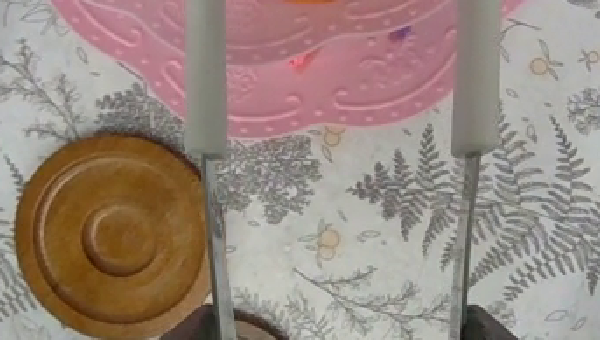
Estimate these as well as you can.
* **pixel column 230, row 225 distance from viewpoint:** 15.8in
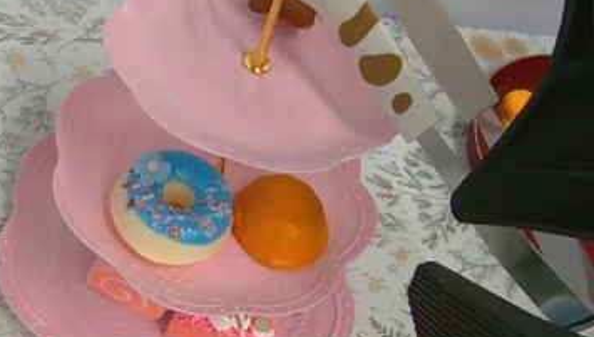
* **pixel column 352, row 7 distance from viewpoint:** 13.2in
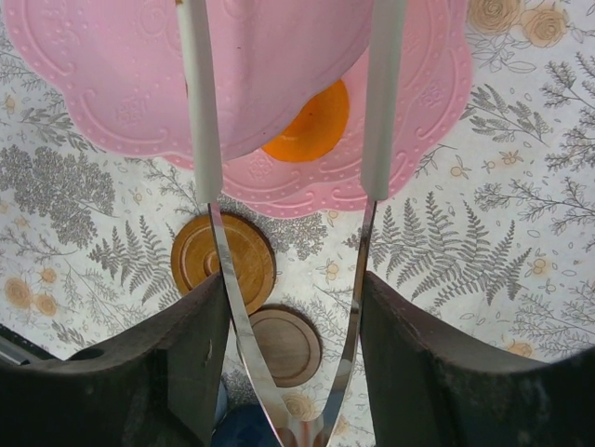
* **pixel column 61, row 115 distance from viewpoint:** 16.3in
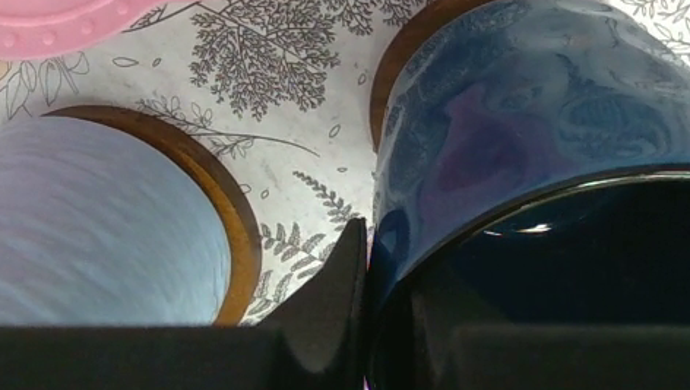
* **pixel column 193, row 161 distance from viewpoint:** 8.7in
